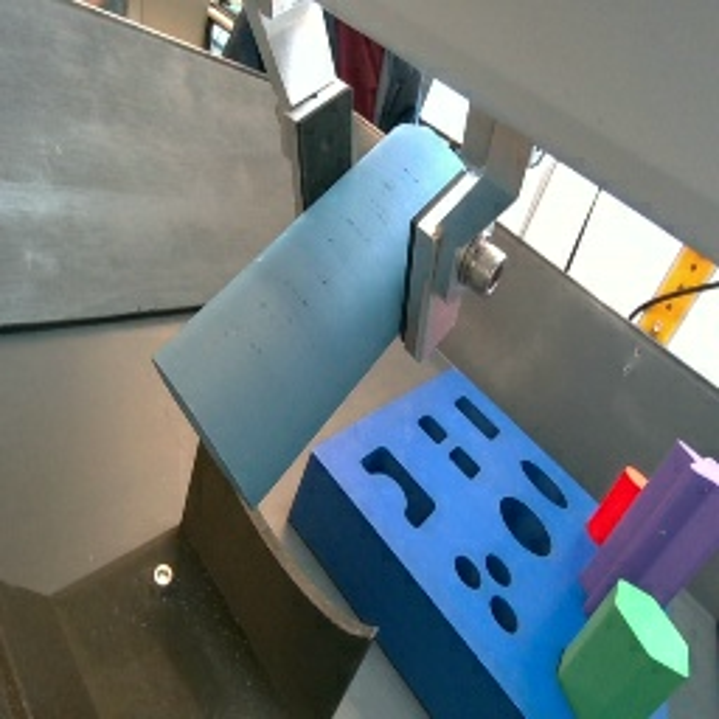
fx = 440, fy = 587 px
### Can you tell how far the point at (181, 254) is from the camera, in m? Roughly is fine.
Around 0.41 meters.

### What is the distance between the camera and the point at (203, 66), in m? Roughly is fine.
Around 0.46 meters.

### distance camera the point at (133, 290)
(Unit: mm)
Around 372 millimeters.

